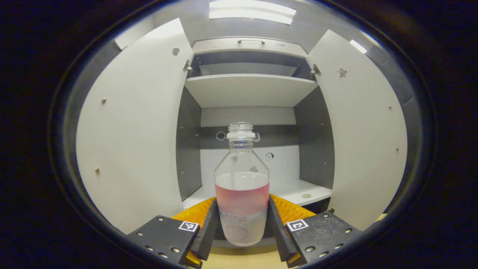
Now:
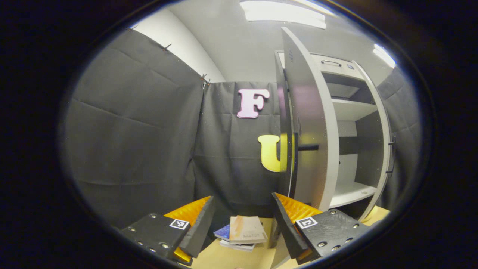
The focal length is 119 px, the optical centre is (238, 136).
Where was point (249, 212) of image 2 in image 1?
hidden
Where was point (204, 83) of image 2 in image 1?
hidden
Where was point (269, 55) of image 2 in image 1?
hidden
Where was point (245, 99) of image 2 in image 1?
hidden
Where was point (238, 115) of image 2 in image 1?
hidden
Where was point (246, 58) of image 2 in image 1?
hidden
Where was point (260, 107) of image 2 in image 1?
hidden
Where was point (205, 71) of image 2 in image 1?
hidden
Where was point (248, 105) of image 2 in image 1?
hidden
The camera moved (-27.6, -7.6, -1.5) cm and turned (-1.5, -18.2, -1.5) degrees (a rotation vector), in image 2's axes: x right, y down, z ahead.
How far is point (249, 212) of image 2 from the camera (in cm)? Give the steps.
In image 1: hidden, so can't triangulate
Depth by eye ≈ 78.0 cm
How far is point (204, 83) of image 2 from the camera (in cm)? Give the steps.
In image 1: hidden, so can't triangulate
Depth by eye ≈ 115.8 cm
